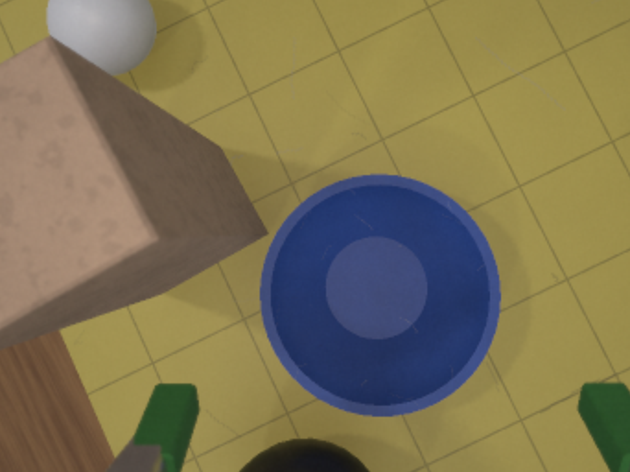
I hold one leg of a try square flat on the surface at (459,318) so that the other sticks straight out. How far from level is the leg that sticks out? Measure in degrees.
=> around 42°
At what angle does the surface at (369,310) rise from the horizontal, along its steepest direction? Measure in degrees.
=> around 0°
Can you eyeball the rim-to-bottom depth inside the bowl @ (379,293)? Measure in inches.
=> around 0.8 inches
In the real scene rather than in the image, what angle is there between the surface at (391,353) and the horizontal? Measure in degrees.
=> around 43°
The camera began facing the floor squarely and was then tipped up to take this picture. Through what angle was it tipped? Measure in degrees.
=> around 3°
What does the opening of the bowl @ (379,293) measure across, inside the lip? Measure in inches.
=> around 2.9 inches
